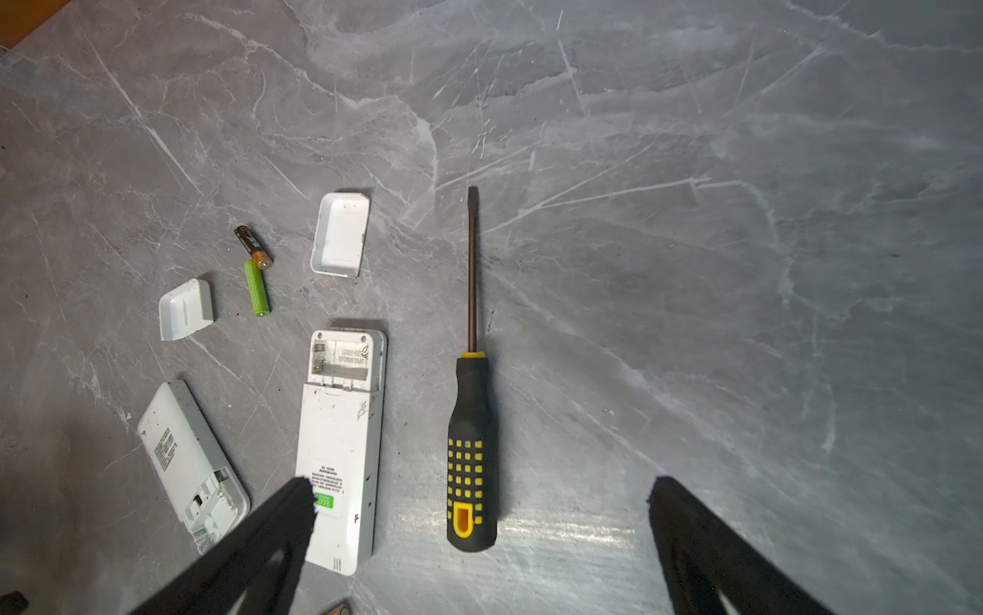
To turn away from the upright remote near (341, 442), should the wrist camera pan right or left?
(A) left
(B) right
B
Swiping the green battery near (257, 288) away from the gripper: right or left, from the camera's view?
(A) left
(B) right
A
If objects in the photo were listed from top to bottom, which of the green battery near (257, 288) or the upright remote near (341, 442) would come later?
(A) the upright remote
(B) the green battery
A
To lose sight of the upright remote near (341, 442) as quickly as possible by panning, which way should the camera go, left or right?
(A) left
(B) right
B
